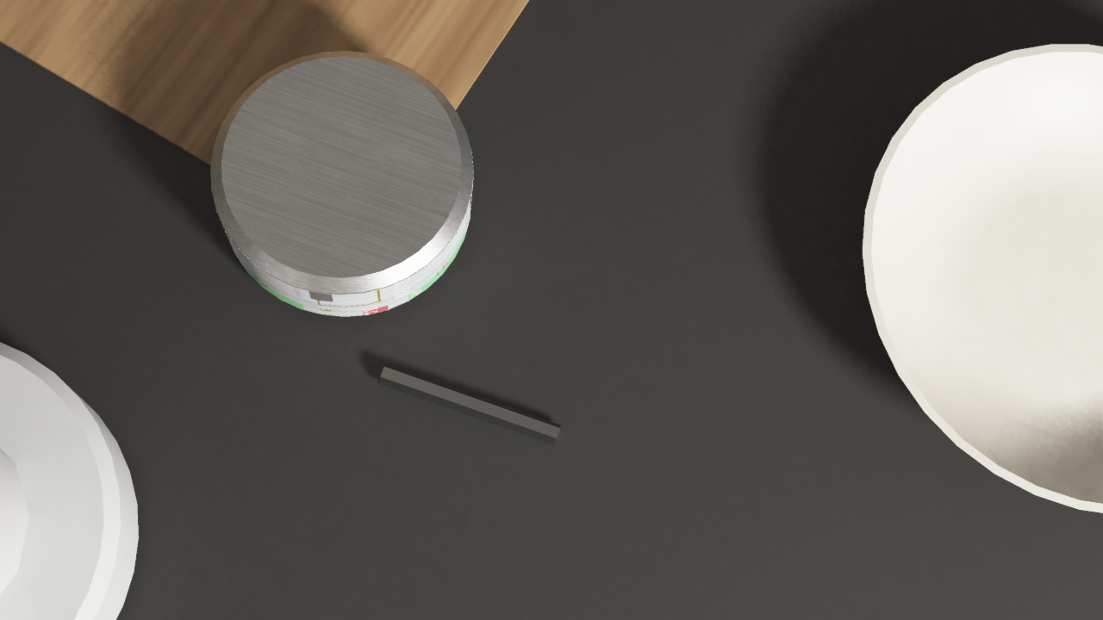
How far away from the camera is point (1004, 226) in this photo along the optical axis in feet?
1.640

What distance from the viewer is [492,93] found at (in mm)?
502

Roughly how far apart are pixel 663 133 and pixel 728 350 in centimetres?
8.3

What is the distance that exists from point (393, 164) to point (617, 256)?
0.287 feet

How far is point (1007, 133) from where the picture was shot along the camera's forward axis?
19.76 inches

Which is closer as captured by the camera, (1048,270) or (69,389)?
(69,389)

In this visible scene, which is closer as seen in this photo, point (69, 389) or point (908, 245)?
point (69, 389)

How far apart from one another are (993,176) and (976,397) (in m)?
0.084

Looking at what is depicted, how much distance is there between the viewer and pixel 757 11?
520mm

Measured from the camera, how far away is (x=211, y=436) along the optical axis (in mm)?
459

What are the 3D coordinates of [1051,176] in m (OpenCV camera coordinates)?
(0.182, -0.048, 0.507)

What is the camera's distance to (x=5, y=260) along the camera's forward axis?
1.541 feet

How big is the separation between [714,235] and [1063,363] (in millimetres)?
129

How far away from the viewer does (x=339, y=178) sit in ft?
1.473

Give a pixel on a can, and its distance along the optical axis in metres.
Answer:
(343, 182), 0.449 metres

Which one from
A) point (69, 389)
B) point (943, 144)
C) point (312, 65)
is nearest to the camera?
point (69, 389)

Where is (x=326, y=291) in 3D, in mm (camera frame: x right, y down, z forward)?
(-71, -6, 442)

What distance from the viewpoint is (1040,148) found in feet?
1.660
